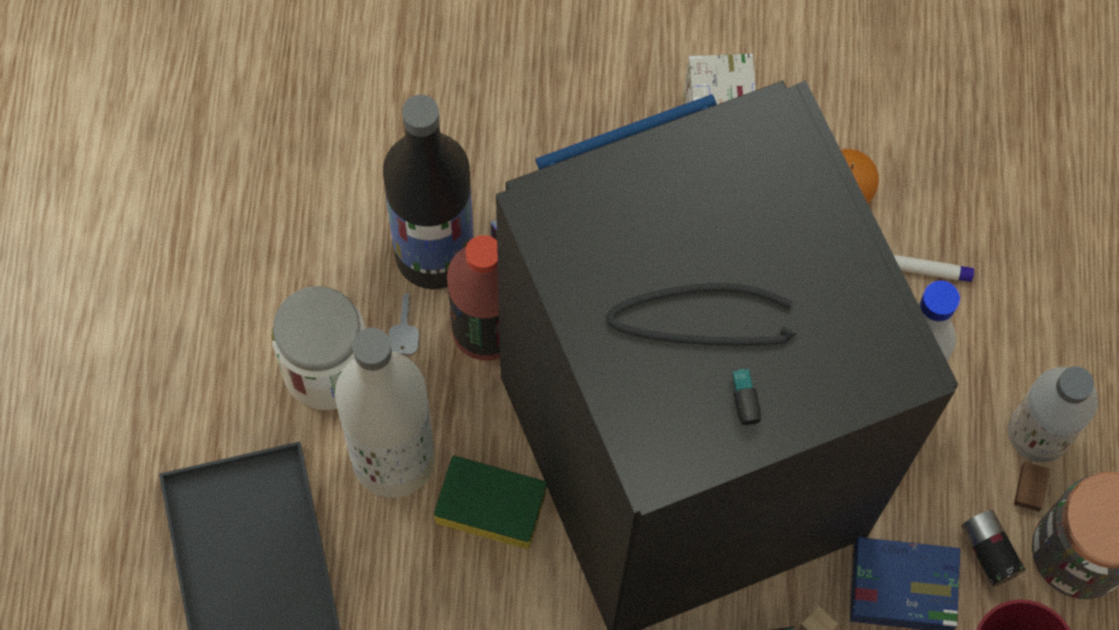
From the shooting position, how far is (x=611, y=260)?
154.3cm

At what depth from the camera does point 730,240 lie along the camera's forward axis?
155.1 cm

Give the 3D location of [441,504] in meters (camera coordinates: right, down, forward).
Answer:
(-0.105, 0.169, 1.872)

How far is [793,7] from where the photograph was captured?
209.4 cm

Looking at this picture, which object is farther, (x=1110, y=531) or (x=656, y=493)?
(x=1110, y=531)

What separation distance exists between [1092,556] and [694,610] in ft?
1.15

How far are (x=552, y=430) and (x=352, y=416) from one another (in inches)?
6.51

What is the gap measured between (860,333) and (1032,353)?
49.5cm

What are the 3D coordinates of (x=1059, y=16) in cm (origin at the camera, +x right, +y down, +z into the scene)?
(50.2, -29.9, 209.5)

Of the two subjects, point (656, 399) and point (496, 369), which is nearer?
point (656, 399)

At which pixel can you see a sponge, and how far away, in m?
(490,502), 1.873 m

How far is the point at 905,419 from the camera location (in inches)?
60.24

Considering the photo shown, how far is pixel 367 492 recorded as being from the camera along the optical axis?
190.7 centimetres

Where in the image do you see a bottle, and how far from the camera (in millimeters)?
(476,298), 1824 millimeters

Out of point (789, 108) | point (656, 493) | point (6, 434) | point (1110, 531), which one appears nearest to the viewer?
point (656, 493)

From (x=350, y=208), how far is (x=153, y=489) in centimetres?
32.7

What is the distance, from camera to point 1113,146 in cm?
204.5

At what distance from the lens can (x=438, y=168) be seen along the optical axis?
5.825 feet

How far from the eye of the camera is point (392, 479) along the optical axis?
6.066ft
